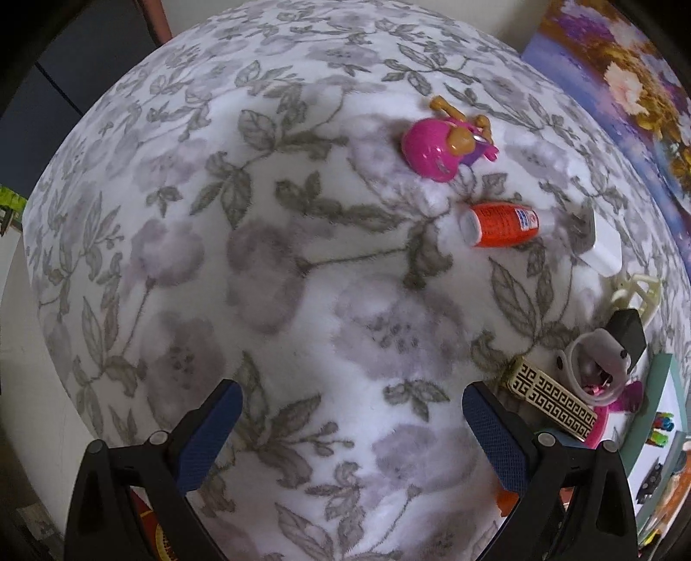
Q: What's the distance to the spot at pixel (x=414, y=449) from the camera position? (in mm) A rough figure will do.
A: 128 mm.
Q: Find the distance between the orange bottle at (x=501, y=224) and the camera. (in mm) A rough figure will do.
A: 128 mm.
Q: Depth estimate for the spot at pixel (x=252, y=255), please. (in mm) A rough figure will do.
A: 139 mm.
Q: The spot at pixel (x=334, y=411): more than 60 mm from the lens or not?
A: Yes.
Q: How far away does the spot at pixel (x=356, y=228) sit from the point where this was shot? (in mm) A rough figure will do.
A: 143 mm.
